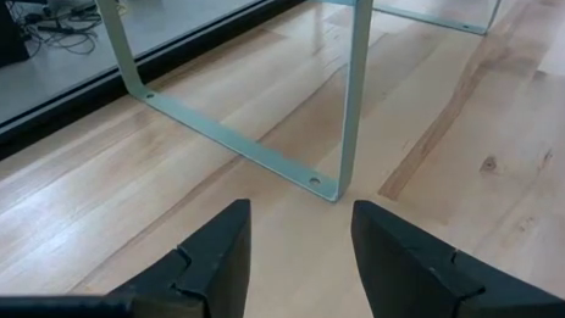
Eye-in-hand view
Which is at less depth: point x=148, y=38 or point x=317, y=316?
Pretty sure it's point x=317, y=316.
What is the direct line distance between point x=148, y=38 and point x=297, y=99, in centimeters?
Somewhere around 234.9 cm.
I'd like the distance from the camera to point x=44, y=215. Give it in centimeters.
About 23.7 cm.
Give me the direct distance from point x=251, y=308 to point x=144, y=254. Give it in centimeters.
Roughly 6.9 cm in a straight line.
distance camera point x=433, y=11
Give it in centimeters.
Its depth is about 46.7 cm.
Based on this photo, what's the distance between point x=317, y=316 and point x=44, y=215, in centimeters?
I'd say 17.4 cm.
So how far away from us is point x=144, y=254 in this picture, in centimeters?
21.7 cm from the camera.
